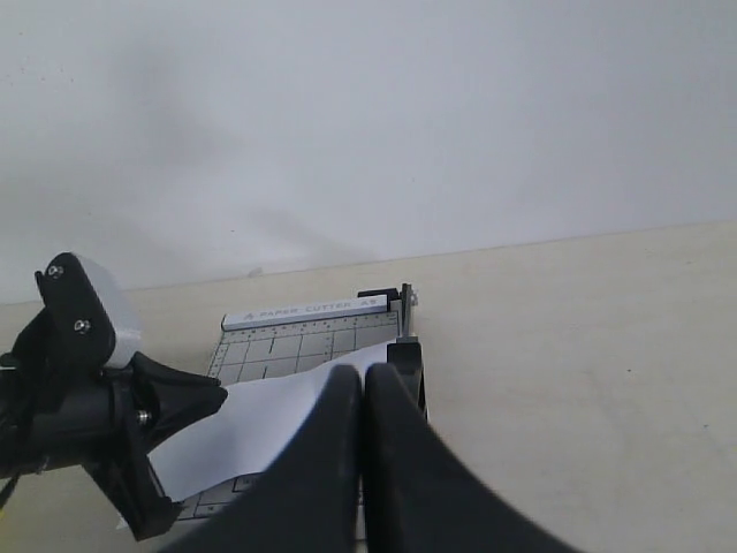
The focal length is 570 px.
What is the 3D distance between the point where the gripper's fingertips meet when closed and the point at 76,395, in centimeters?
25.6

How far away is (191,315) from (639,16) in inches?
21.88

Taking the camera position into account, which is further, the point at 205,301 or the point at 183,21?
the point at 205,301

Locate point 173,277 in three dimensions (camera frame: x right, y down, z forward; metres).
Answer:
(-0.242, 0.041, 0.730)

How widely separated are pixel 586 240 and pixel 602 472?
0.314m

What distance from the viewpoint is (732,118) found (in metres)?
0.575

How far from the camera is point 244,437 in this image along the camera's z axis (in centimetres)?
43.4

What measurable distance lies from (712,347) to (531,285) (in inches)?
6.69

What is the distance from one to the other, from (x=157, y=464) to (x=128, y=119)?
37.2 centimetres

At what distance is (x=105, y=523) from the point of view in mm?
434

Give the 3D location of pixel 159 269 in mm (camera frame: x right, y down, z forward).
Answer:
(-258, 31, 725)

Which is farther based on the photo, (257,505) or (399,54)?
(399,54)

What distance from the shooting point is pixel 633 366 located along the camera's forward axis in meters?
0.478

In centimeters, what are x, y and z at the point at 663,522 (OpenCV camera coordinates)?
(19.0, 17.5, 36.3)

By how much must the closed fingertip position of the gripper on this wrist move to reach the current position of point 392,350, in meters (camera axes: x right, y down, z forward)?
(0.017, 0.028, 0.211)

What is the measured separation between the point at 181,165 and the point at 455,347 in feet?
1.194

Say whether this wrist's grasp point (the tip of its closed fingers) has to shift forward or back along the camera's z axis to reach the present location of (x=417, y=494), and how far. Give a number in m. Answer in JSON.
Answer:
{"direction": "back", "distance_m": 0.049}

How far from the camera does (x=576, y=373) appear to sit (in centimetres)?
48.2

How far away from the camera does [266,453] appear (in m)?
0.416

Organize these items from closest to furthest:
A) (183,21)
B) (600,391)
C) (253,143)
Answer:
(600,391) < (183,21) < (253,143)

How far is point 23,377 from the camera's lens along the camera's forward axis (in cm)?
31.1

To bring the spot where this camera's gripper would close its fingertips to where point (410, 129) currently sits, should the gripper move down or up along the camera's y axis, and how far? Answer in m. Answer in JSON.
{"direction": "up", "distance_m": 0.156}

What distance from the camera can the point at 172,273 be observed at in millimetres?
727

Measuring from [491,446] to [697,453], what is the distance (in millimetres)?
140

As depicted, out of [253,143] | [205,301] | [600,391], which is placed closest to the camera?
[600,391]

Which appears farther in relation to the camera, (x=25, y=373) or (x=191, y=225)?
(x=191, y=225)

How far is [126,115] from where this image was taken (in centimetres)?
62.0
